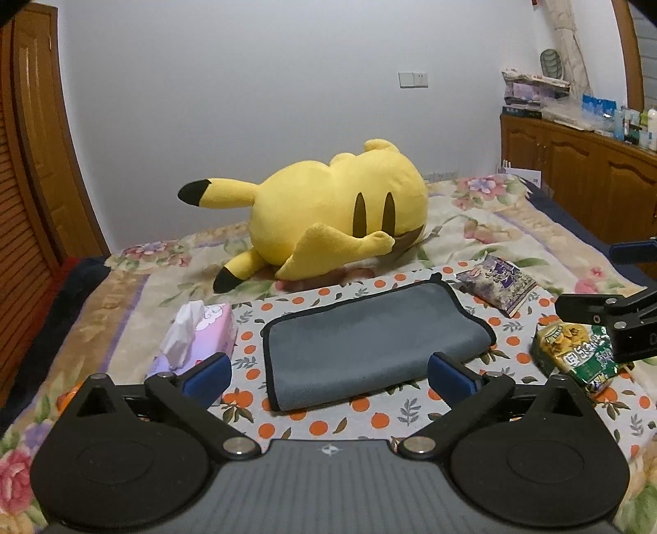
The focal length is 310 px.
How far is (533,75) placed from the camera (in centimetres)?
110.8

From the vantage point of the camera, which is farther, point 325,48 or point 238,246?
point 325,48

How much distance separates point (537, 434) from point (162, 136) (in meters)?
1.79

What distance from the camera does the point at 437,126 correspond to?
4.974 ft

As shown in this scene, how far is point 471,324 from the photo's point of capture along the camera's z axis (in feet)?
1.27

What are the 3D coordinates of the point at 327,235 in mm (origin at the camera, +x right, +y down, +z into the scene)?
(-8, -83, 513)

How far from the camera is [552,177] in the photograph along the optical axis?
4.055 feet

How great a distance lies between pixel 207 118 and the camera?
1.32 m

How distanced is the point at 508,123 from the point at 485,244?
4.578 ft

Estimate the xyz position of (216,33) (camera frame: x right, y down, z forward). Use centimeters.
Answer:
(-58.8, -128.0, 107.4)

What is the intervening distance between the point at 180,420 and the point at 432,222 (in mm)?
787

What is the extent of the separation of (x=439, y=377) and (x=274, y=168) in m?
1.59

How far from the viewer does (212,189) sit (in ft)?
1.81

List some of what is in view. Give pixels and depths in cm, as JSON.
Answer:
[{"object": "yellow plush toy", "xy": [329, 214], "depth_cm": 57.6}, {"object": "orange-dotted cloth", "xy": [370, 415], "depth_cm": 32.6}, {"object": "towel", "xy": [376, 343], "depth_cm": 40.4}, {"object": "green packet", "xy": [575, 357], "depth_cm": 28.2}, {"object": "pink tissue box", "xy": [197, 341], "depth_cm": 38.1}]

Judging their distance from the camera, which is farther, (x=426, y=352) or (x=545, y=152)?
(x=545, y=152)

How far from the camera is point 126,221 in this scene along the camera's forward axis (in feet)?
4.96

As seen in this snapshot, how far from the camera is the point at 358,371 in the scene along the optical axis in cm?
35.8

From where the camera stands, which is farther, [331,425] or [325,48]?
[325,48]
